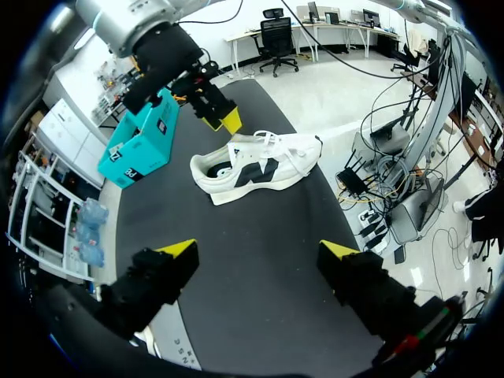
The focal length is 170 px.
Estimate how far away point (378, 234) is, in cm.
72.8
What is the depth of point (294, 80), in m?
1.948
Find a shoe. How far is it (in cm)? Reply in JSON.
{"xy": [260, 164], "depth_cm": 32.2}
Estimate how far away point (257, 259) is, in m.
0.303
